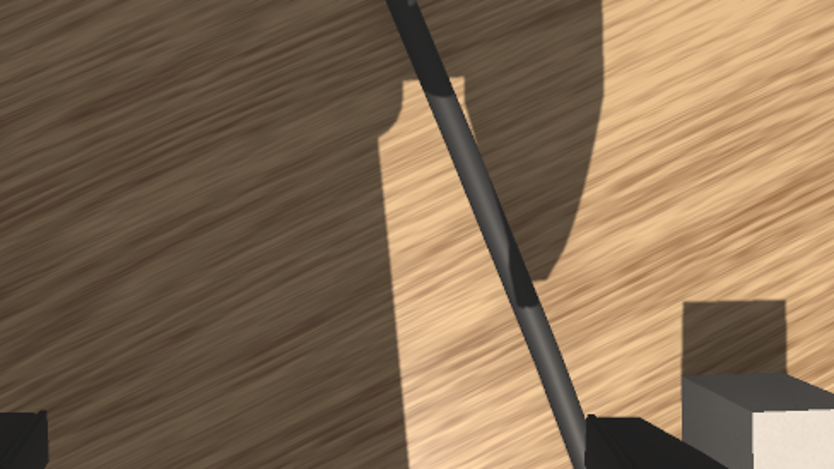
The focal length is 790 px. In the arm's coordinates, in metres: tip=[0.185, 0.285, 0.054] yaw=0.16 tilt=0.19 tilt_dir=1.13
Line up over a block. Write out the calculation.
Block: at (780, 440)
Going straight down, the gripper lands at: (300, 382)
Gap right in the image ≈ 0.089 m
Gap up in the image ≈ -0.006 m
Image right, in the arm's axes = (cos(yaw), sin(yaw)) = (cos(0.16), sin(0.16)) = (0.987, 0.159)
Image up, in the arm's axes = (-sin(yaw), cos(yaw)) = (-0.159, 0.987)
Move = gap right × image right + gap up × image up = 0.089 × (0.987, 0.159) + (-0.006) × (-0.159, 0.987) = (0.089, 0.008) m
Goal = tip + move = (0.185, 0.285) + (0.089, 0.008) = (0.274, 0.293) m
Distance to move = √(0.089² + 0.008²) = 0.089 m
Lined up before the move (within 0.02 m)? 0.089 ≥ 0.02, so no
